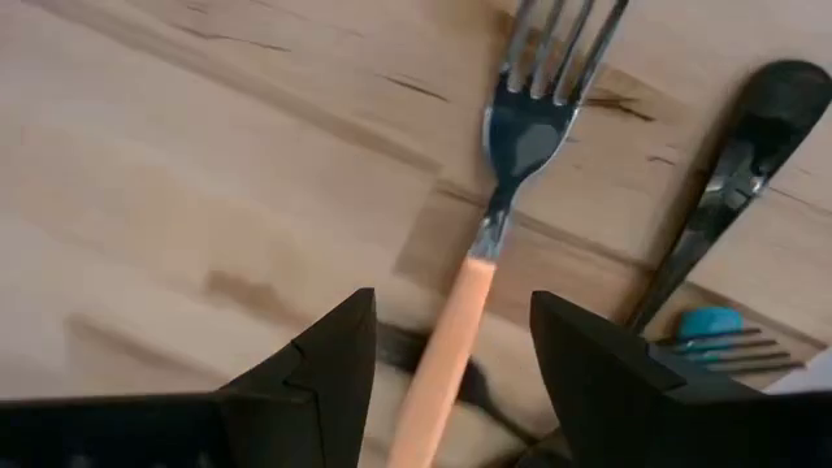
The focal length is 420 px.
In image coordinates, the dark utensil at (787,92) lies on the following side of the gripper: right.
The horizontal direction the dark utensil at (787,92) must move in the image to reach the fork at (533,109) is left.
